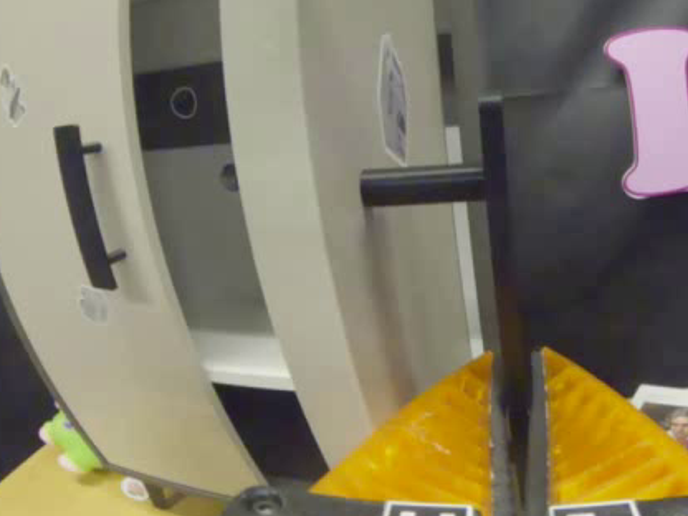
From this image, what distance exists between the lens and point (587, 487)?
7.2cm

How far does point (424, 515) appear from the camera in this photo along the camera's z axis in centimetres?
6.7

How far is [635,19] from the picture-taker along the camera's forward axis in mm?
539

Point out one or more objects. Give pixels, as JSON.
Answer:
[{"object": "small green toy", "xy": [71, 445]}]

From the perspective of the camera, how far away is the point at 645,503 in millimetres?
59

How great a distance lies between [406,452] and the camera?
9.1 centimetres

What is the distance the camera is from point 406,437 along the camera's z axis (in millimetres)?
96

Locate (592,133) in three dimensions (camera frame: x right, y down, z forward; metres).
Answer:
(0.293, -0.168, 0.582)

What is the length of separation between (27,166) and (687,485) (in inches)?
11.19

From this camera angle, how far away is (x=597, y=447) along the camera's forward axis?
3.20 inches

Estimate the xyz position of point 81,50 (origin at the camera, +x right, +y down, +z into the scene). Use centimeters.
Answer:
(-12.0, -9.3, 20.0)

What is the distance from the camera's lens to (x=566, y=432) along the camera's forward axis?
0.09 meters
